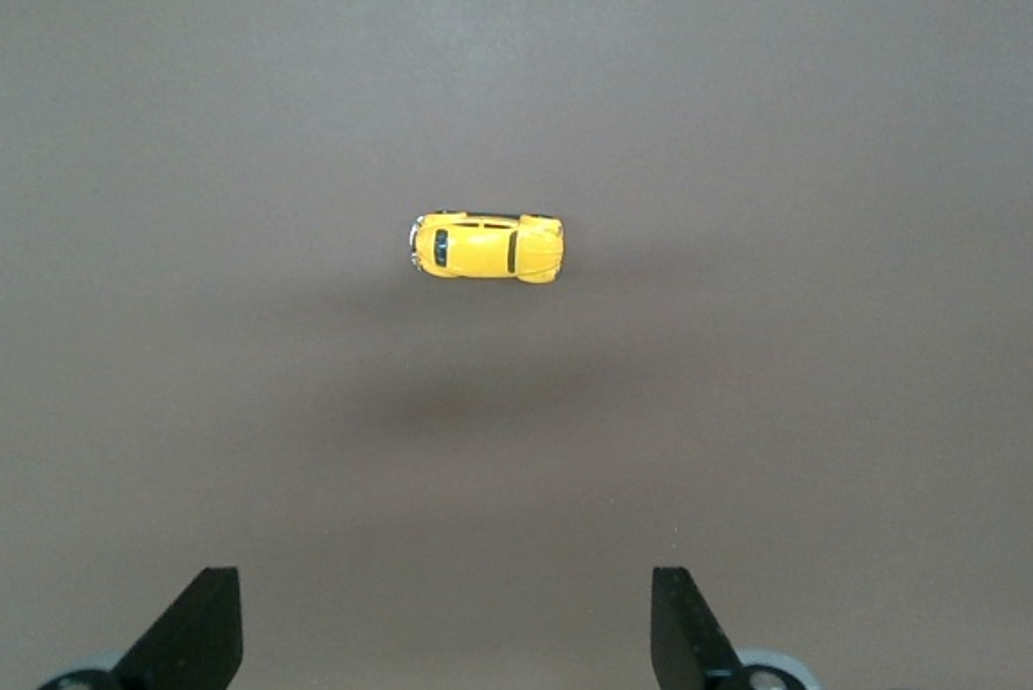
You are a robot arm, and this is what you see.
The car @ (x=485, y=247) — how wide is it in reality?
a. 0.9 in b. 1.8 in
b
Give an estimate of the overall length of the car @ (x=485, y=247).
a. 8.2 in b. 2.3 in c. 15.5 in d. 4.3 in
d
